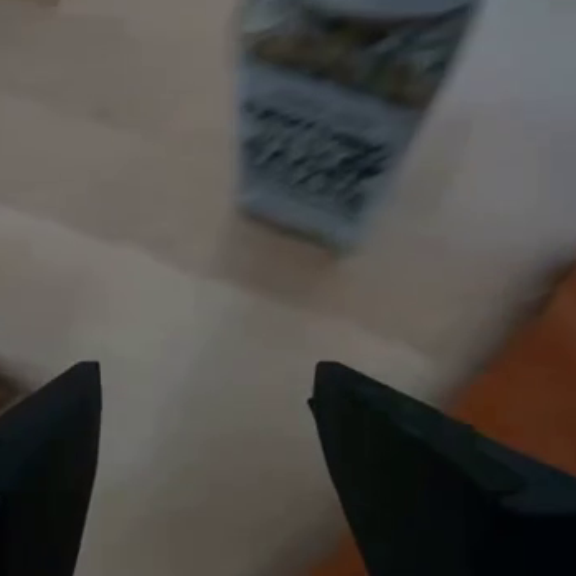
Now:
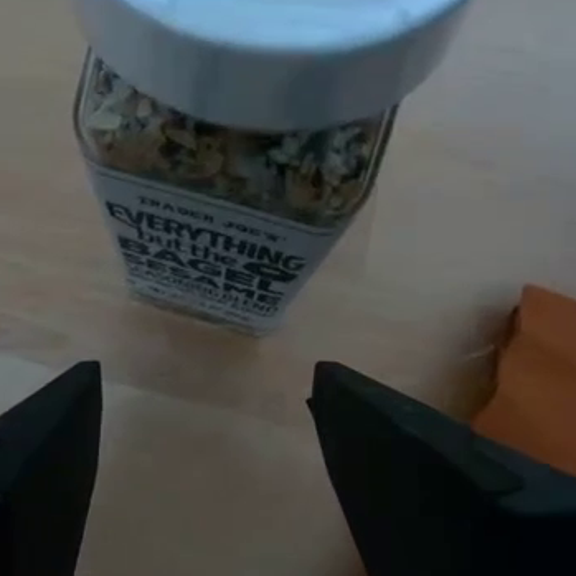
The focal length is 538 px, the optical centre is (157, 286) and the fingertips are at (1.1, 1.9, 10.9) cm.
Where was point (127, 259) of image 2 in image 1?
[248, 165]
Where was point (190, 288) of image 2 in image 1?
[295, 190]
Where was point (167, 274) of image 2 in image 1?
[278, 177]
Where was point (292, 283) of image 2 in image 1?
[378, 178]
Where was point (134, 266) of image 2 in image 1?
[252, 172]
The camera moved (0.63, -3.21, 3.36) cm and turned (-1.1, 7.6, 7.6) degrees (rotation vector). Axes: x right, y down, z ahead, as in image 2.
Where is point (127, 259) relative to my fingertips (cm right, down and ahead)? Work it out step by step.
Same point in image 1: (248, 165)
Lens distortion: small
Corrected for the turn = (248, 165) rotated by (1.1, -7.6, -7.6) degrees = (159, 149)
Disparity in y = 149 - 259 = -110 px
Pixels from centre = 149 - 286 = -137 px
Depth = (focal length × move down - pixels from centre × move ahead) / disparity = (538 × (-3.21) - (-137) × 3.36) / (-110) = (-1726.98 - (-460.32)) / (-110) = -1266.66 / (-110) = 11.5 cm
Right of the camera = (x - centre x) × depth / focal length = (127 - 157) × 11.5 / 538 = -0.6 cm
Down from the camera = (y - centre y) × depth / focal length = (259 - 286) × 11.5 / 538 = -0.6 cm
Offset = (right, down, depth) - fingertips = (-0.6, -0.6, 11.5) - (1.1, 1.9, 10.9) = (-1.7, -2.5, 0.6) cm
If I closed now, would that point be between the fingertips? no
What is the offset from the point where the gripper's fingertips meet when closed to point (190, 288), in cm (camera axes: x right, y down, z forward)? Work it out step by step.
Same point in image 1: (295, 190)
Lens distortion: small
Corrected for the turn = (295, 190) rotated by (1.1, -7.6, -7.6) degrees = (207, 169)
Disparity in y = 169 - 288 = -119 px
Pixels from centre = 169 - 286 = -117 px
Depth = (focal length × move down - pixels from centre × move ahead) / disparity = (538 × (-3.21) - (-117) × 3.36) / (-119) = (-1726.98 - (-393.12)) / (-119) = -1333.86 / (-119) = 11.2 cm
Right of the camera = (x - centre x) × depth / focal length = (190 - 157) × 11.2 / 538 = 0.7 cm
Down from the camera = (y - centre y) × depth / focal length = (288 - 286) × 11.2 / 538 = 0.0 cm
Offset = (right, down, depth) - fingertips = (0.7, 0.0, 11.2) - (1.1, 1.9, 10.9) = (-0.4, -1.9, 0.3) cm
If I closed now, would that point be between the fingertips? maybe
